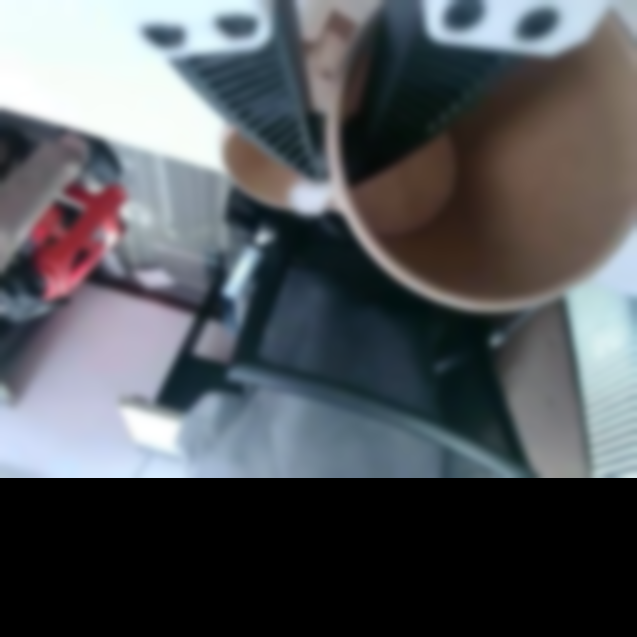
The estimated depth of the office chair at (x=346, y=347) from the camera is 66 centimetres.
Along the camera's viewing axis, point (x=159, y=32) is 8 centimetres out.
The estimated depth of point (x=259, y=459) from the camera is 70 centimetres.
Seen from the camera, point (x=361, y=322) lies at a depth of 72 centimetres.
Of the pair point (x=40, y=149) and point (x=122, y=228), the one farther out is point (x=122, y=228).
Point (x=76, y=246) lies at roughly 165 centimetres from the camera.
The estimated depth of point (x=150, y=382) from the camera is 204 centimetres.
